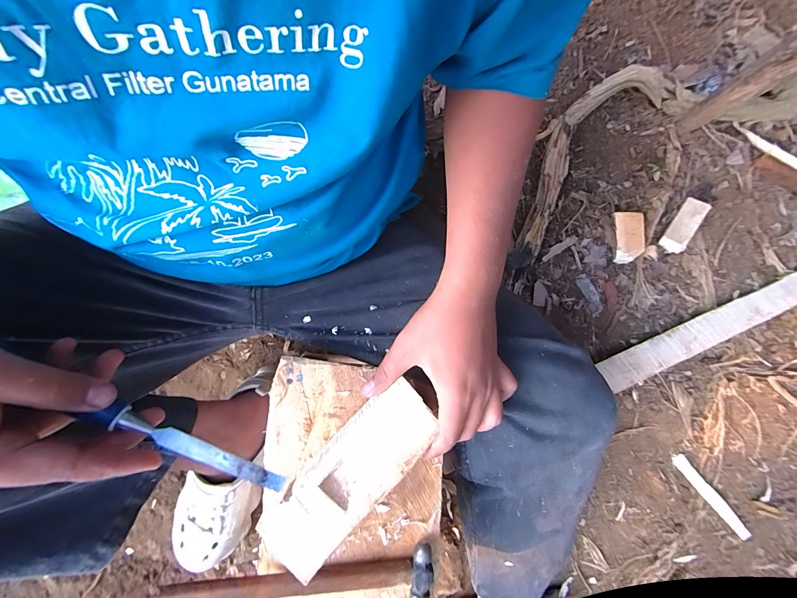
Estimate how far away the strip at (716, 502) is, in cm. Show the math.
Endpoints: (674, 455), (749, 539)
Physical size: about 19.0 cm
Apparent size = sqrt((749 - 674)^2 + (539 - 455)^2) = 113 px
Focal length: about 340 px
Distance = focal length * physical size / apparent size = 340 * 19.0 / 113 = 57.2 cm
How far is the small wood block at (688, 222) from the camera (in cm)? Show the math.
Endpoints: (701, 200), (666, 253)
Physical size: about 10.9 cm
Apparent size = sqrt((701 - 666)^2 + (253 - 200)^2) = 64 px
Distance = focal length * physical size / apparent size = 340 * 10.9 / 64 = 57.9 cm
